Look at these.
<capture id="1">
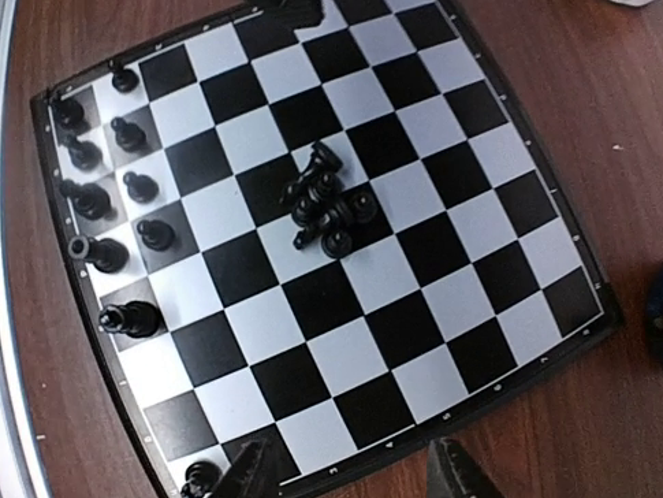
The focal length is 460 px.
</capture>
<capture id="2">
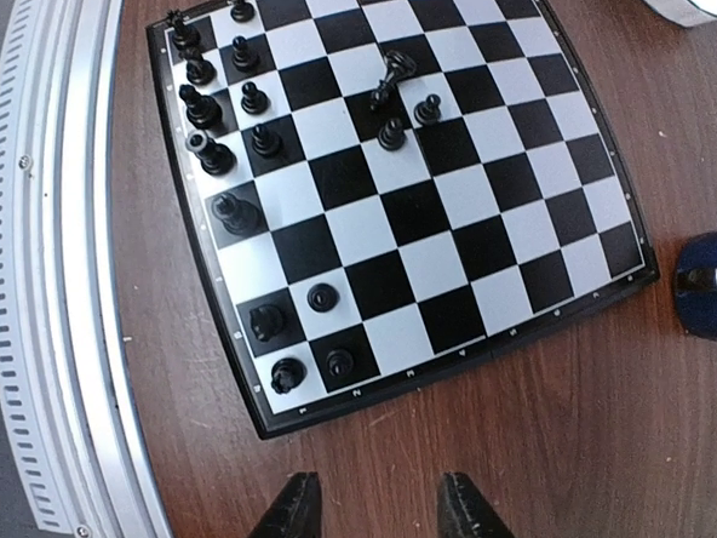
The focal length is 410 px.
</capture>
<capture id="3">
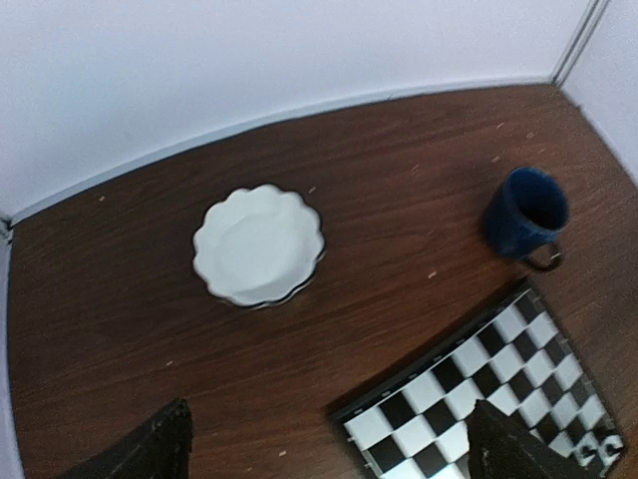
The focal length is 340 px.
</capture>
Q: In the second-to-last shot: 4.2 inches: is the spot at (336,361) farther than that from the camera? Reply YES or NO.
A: YES.
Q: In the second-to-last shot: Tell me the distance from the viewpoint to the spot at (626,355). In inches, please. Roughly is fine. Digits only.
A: 10
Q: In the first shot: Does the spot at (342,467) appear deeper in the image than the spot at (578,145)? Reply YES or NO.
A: NO.
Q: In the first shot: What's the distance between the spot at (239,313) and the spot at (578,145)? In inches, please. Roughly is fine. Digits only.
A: 9
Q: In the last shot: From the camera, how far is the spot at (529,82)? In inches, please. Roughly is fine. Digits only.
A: 22
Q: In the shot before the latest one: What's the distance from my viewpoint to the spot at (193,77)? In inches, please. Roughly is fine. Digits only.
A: 9
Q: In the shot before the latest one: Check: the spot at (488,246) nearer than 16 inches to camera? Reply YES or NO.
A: YES.
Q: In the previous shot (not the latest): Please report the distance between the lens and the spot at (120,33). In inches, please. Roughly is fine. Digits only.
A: 9
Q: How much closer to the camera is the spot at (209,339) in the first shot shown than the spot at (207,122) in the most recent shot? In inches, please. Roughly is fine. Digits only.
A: 9
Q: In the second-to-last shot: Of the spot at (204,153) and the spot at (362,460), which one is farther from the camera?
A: spot at (362,460)
